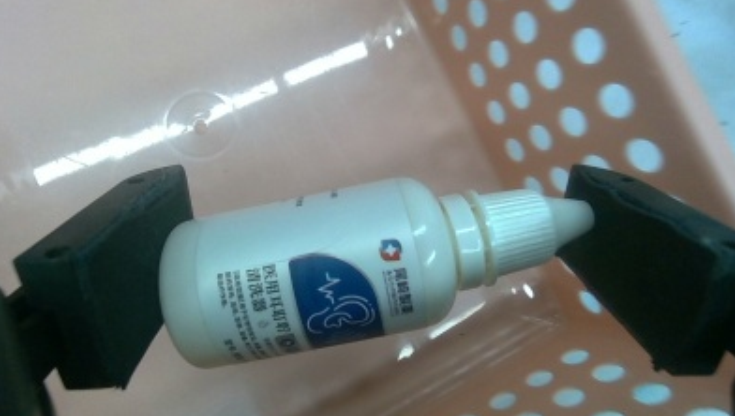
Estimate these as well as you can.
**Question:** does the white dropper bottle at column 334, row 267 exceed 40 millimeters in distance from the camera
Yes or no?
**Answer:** yes

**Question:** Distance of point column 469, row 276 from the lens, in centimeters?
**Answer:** ~7.7 centimeters

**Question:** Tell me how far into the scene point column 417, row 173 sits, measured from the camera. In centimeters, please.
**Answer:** ~16.2 centimeters

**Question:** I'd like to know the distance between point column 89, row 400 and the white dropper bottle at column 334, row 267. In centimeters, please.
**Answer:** ~12.7 centimeters

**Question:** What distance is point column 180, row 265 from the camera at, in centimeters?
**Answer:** ~7.3 centimeters

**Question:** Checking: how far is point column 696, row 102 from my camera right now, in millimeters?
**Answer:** ~88 millimeters

